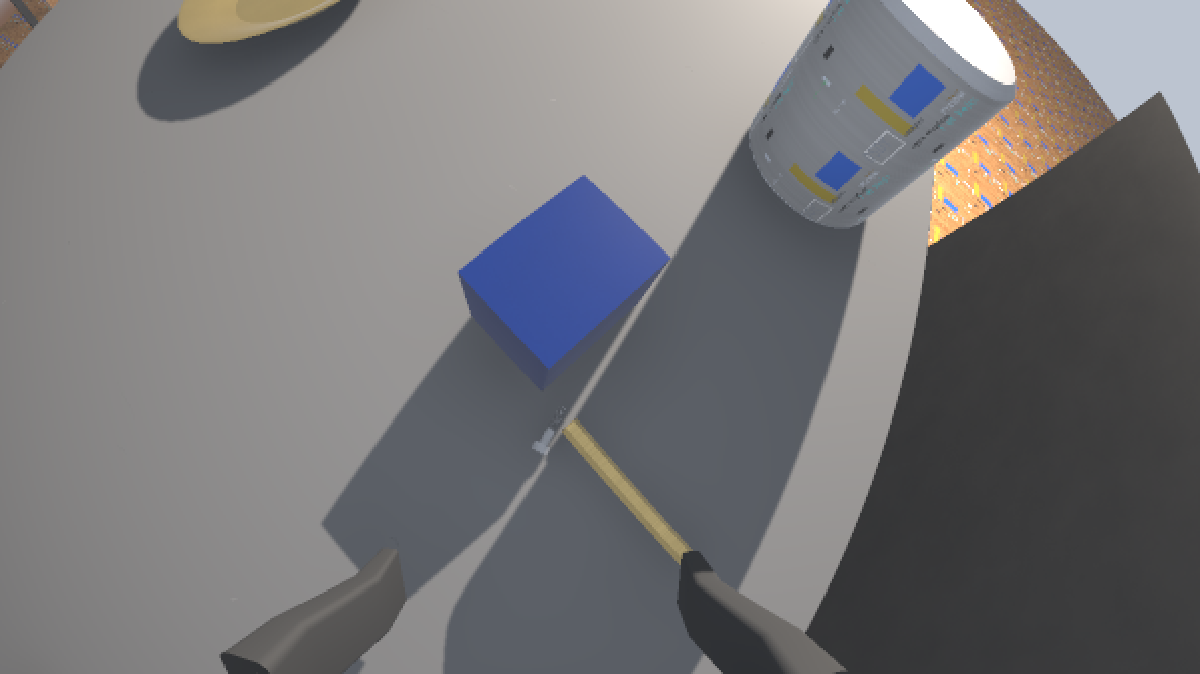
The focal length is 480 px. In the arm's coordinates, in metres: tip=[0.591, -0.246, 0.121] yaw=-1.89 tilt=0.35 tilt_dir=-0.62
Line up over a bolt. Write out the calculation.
Bolt: at (548, 433)
Where the gripper would land: (535, 567)
Error right in the picture ≈ 0.005 m
Error up in the picture ≈ 0.047 m
Picture right, in the arm's axes = (cos(yaw), sin(yaw)) = (cos(-1.89), sin(-1.89)) = (-0.314, -0.949)
Picture up, in the arm's axes = (-sin(yaw), cos(yaw)) = (0.949, -0.314)
Move = error right × picture right + error up × picture up = 0.005 × (-0.314, -0.949) + 0.047 × (0.949, -0.314) = (0.043, -0.020) m
Target = tip + move = (0.591, -0.246) + (0.043, -0.020) = (0.634, -0.266) m
Length of the move = √(0.043² + (-0.020)²) = 0.047 m
Lined up already (within 0.02 m)? 0.047 ≥ 0.02, so no
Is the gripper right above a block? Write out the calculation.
Block: at (560, 280)
Where the gripper would land: (535, 567)
Error right in the picture ≈ 0.005 m
Error up in the picture ≈ 0.086 m
Picture right, in the arm's axes = (cos(yaw), sin(yaw)) = (cos(-1.89), sin(-1.89)) = (-0.314, -0.949)
Picture up, in the arm's axes = (-sin(yaw), cos(yaw)) = (0.949, -0.314)
Move = error right × picture right + error up × picture up = 0.005 × (-0.314, -0.949) + 0.086 × (0.949, -0.314) = (0.080, -0.032) m
Target = tip + move = (0.591, -0.246) + (0.080, -0.032) = (0.671, -0.278) m
Length of the move = √(0.080² + (-0.032)²) = 0.086 m
Lined up (within 0.02 m)? 0.086 ≥ 0.02, so no
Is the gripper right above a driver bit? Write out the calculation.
Driver bit: at (625, 489)
Where the gripper would land: (535, 567)
Error right in the picture ≈ 0.030 m
Error up in the picture ≈ 0.027 m
Picture right, in the arm's axes = (cos(yaw), sin(yaw)) = (cos(-1.89), sin(-1.89)) = (-0.314, -0.949)
Picture up, in the arm's axes = (-sin(yaw), cos(yaw)) = (0.949, -0.314)
Move = error right × picture right + error up × picture up = 0.030 × (-0.314, -0.949) + 0.027 × (0.949, -0.314) = (0.016, -0.037) m
Target = tip + move = (0.591, -0.246) + (0.016, -0.037) = (0.607, -0.283) m
Length of the move = √(0.016² + (-0.037)²) = 0.040 m
Lined up (within 0.02 m)? 0.040 ≥ 0.02, so no
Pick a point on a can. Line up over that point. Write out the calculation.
Can: at (878, 97)
Where the gripper would land: (535, 567)
Error right in the picture ≈ 0.107 m
Error up in the picture ≈ 0.144 m
Picture right, in the arm's axes = (cos(yaw), sin(yaw)) = (cos(-1.89), sin(-1.89)) = (-0.314, -0.949)
Picture up, in the arm's axes = (-sin(yaw), cos(yaw)) = (0.949, -0.314)
Move = error right × picture right + error up × picture up = 0.107 × (-0.314, -0.949) + 0.144 × (0.949, -0.314) = (0.103, -0.147) m
Target = tip + move = (0.591, -0.246) + (0.103, -0.147) = (0.694, -0.393) m
Length of the move = √(0.103² + (-0.147)²) = 0.179 m
Lined up already (within 0.02 m)? 0.179 ≥ 0.02, so no
